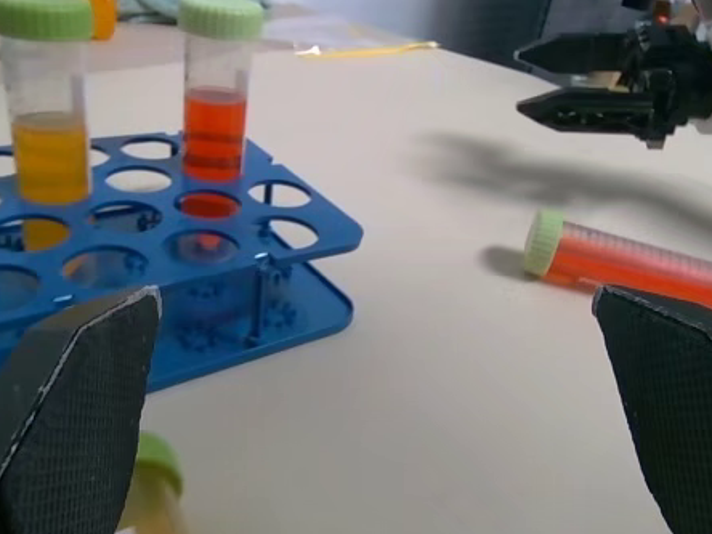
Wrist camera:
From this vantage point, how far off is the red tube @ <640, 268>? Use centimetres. roughly 32.4 cm
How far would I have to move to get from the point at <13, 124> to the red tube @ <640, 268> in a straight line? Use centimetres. roughly 28.9 cm
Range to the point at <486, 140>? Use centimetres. roughly 52.1 cm
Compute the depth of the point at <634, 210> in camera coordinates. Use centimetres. roughly 44.0 cm
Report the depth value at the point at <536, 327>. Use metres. roughly 0.300 m
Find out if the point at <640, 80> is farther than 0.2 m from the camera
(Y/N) Y
